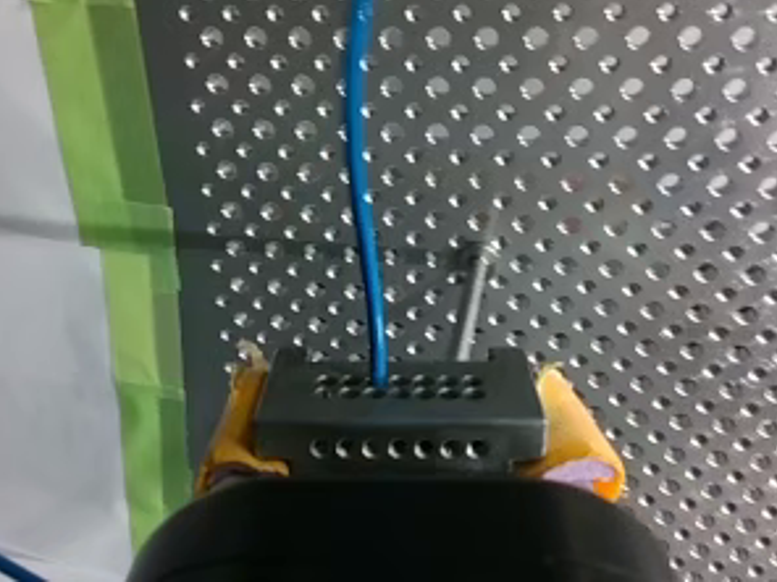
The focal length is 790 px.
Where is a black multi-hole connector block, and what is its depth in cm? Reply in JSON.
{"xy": [455, 420], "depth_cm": 11.0}
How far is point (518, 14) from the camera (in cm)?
32.1
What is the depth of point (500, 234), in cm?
36.2
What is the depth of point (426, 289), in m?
0.38
